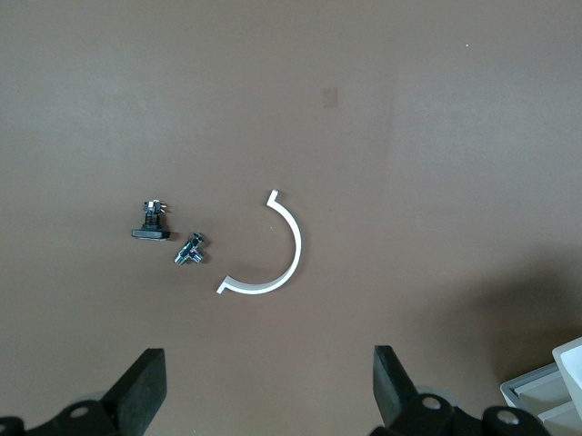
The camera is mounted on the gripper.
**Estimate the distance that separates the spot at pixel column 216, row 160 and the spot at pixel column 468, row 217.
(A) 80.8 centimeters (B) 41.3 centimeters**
(B) 41.3 centimeters

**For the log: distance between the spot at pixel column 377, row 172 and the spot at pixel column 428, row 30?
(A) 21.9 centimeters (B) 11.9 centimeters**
(A) 21.9 centimeters

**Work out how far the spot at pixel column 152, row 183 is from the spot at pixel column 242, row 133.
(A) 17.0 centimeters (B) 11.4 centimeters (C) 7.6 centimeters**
(A) 17.0 centimeters

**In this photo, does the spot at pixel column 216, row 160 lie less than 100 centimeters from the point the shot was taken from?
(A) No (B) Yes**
(B) Yes

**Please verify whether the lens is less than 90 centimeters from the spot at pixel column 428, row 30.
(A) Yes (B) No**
(A) Yes

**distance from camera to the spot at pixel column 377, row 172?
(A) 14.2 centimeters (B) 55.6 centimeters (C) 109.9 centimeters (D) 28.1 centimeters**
(B) 55.6 centimeters

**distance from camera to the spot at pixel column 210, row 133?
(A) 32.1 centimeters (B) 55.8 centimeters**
(B) 55.8 centimeters

